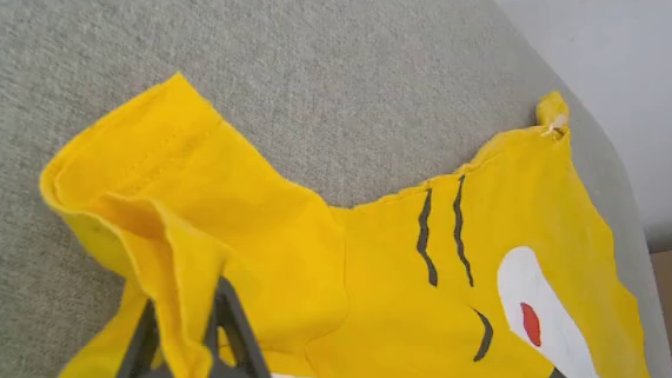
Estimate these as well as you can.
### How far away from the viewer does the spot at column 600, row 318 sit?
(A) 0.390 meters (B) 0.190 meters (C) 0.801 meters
(A) 0.390 meters

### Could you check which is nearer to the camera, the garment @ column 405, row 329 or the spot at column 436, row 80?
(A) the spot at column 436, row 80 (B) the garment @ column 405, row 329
(B) the garment @ column 405, row 329

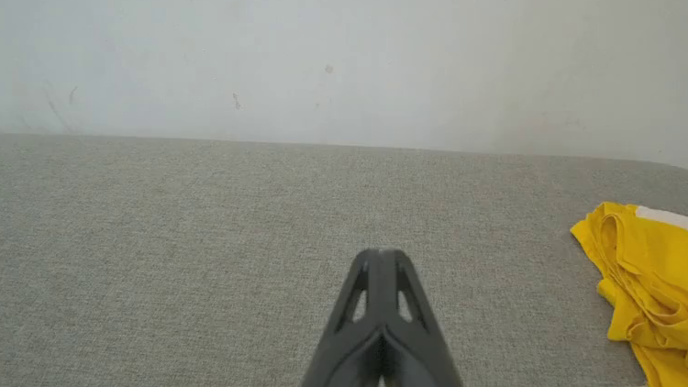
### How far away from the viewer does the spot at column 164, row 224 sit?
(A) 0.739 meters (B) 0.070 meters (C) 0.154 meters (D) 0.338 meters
(D) 0.338 meters

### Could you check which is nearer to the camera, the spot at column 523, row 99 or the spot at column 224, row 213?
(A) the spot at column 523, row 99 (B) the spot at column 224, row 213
(B) the spot at column 224, row 213

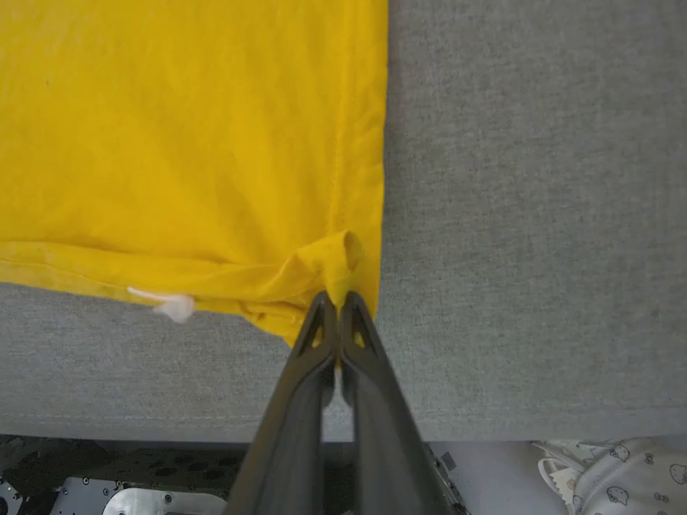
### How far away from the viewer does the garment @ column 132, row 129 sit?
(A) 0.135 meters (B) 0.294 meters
(A) 0.135 meters

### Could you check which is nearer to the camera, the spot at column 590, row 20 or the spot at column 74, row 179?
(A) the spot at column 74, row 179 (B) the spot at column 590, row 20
(B) the spot at column 590, row 20

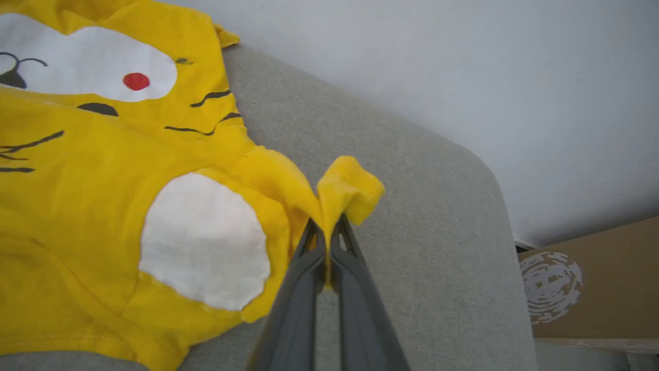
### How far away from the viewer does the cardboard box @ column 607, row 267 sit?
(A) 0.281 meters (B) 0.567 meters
(B) 0.567 meters

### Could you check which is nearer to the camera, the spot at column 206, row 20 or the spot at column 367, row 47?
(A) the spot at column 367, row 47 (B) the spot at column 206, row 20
(B) the spot at column 206, row 20

